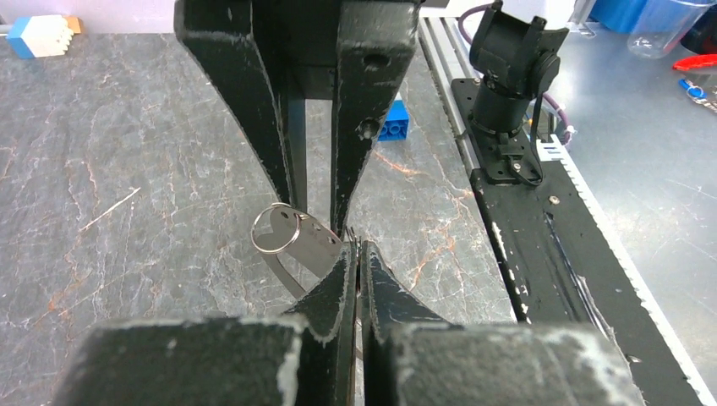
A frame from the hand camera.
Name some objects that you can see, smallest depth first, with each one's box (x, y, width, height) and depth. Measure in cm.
white and blue block: [6, 15, 68, 43], 53.3 cm
clear plastic cup: [627, 0, 90, 58], 57.4 cm

